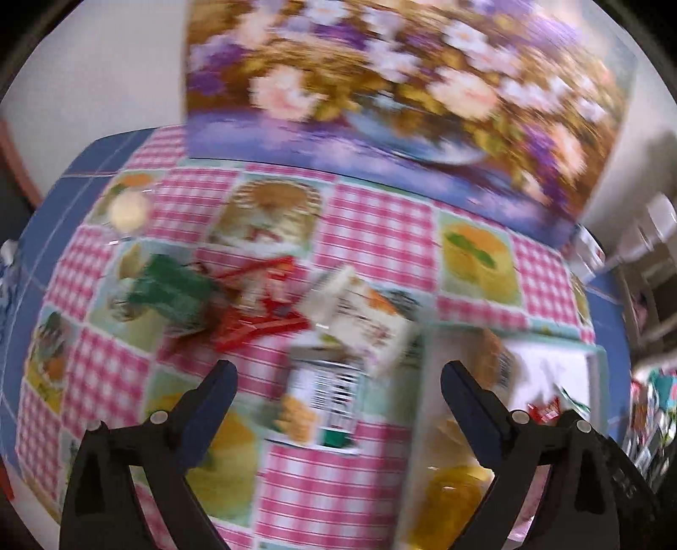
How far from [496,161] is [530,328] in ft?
0.671

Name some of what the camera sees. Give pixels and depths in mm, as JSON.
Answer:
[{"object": "white packet", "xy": [364, 322], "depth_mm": 205}, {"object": "pink gingham tablecloth", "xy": [372, 237], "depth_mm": 267}, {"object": "flower painting", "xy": [402, 85], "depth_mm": 210}, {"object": "barcode carton", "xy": [326, 389], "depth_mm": 173}]

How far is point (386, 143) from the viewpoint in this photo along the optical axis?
0.870 ft

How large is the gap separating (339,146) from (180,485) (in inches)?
12.86

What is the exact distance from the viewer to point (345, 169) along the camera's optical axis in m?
0.300

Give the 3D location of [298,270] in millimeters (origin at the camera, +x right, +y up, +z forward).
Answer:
(-37, 19, 242)

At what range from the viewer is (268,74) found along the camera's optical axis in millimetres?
216

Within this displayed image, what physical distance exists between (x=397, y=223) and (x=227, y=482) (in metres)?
0.306

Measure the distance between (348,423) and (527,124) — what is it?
1.189ft

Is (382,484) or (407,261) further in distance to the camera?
(407,261)

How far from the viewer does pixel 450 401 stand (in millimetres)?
96

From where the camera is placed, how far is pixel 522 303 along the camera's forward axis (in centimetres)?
25.2

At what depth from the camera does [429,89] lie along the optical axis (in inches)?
8.09

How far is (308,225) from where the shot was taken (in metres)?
0.267

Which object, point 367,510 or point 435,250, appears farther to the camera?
point 435,250

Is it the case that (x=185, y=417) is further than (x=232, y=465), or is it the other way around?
(x=232, y=465)

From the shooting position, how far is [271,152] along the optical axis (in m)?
0.295

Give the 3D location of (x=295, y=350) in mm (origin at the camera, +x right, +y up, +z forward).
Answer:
(-35, -49, 209)
